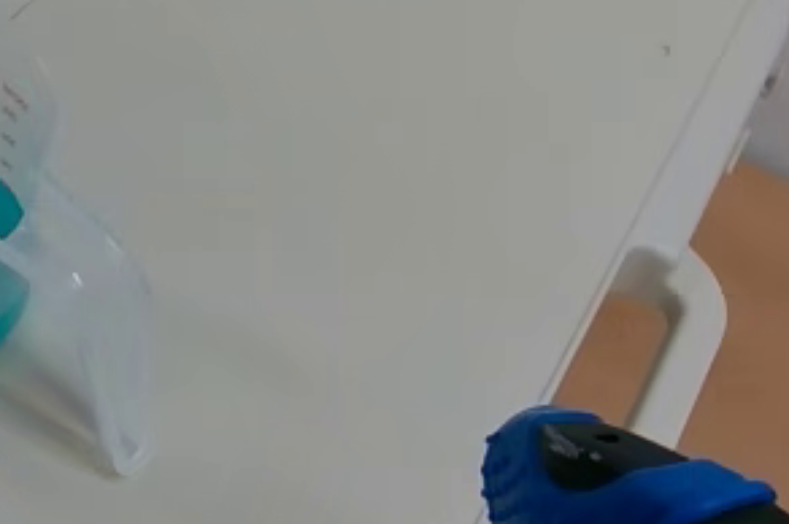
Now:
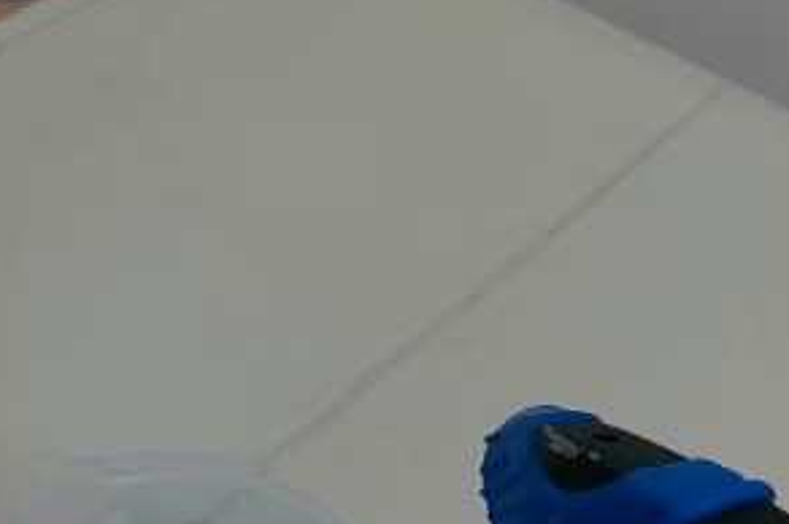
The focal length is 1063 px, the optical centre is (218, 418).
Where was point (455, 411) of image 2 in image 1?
[107, 15]
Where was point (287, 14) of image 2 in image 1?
out of view
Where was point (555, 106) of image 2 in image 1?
out of view
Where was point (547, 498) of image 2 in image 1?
on the gripper
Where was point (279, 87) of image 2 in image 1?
out of view
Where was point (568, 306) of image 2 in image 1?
out of view
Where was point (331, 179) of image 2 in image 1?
out of view
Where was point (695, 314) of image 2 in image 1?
out of view
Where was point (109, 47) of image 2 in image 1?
out of view
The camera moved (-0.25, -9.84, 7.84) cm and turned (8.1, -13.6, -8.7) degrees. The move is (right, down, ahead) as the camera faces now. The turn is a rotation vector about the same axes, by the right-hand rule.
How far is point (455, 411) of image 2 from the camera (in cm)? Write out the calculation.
Same point in image 1: (107, 15)
Lens distortion: small
With the camera's turn undone = (107, 15) rotated by (-8.1, 13.6, 8.7) degrees = (409, 184)
Shift in y = 184 - 411 = -227 px
Pixels from centre = 184 - 418 = -234 px
Depth = (focal length · move down - pixels from centre · move ahead) / shift = (1063 · (-9.84) - (-234) · 7.84) / (-227) = (-10459.92 - (-1834.56)) / (-227) = -8625.36 / (-227) = 38.0 cm
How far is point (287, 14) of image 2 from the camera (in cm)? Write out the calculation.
Same point in image 1: out of view, so can't triangulate
Depth ≈ 51.4 cm
